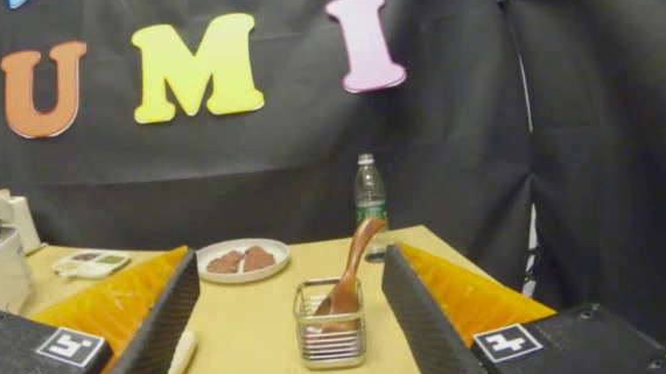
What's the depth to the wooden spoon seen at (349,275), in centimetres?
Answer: about 46.8 centimetres
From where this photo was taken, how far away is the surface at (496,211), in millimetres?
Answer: about 1038 millimetres
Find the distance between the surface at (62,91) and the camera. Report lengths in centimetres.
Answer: about 81.5 centimetres
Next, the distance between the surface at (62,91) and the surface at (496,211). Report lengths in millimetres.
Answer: about 1299 millimetres
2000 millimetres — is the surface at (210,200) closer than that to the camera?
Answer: yes
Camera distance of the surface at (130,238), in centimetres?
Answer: about 93.8 centimetres
